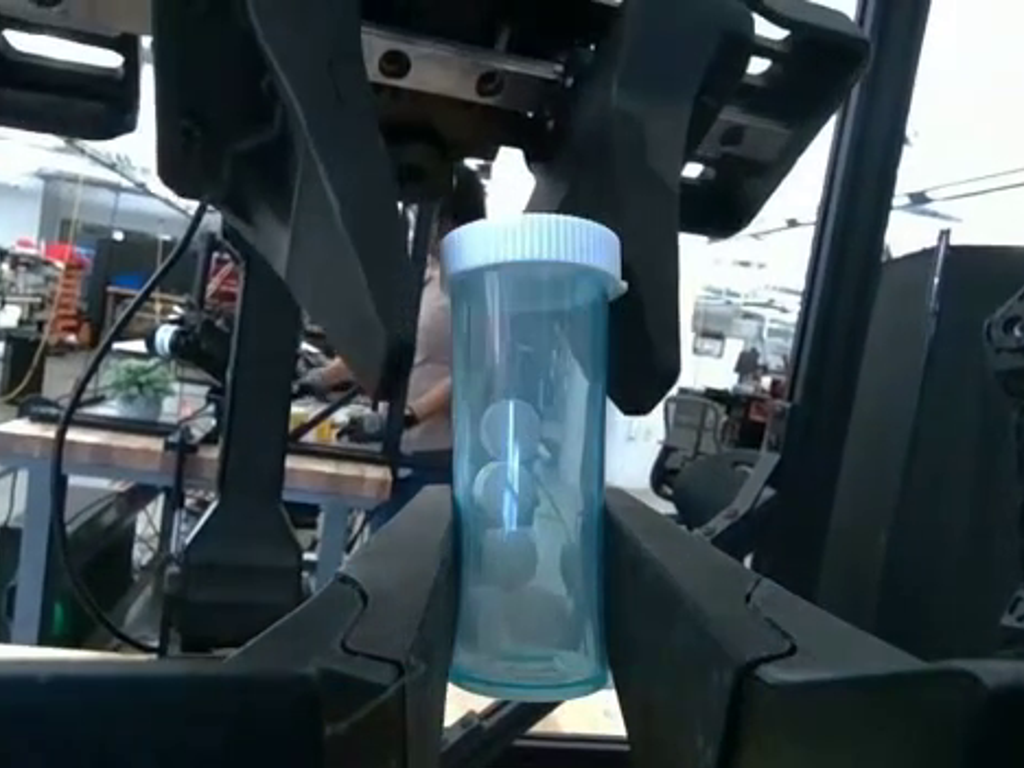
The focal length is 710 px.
### Range to the translucent blue bottle? Give it in inches. No need to be exact.
4 inches

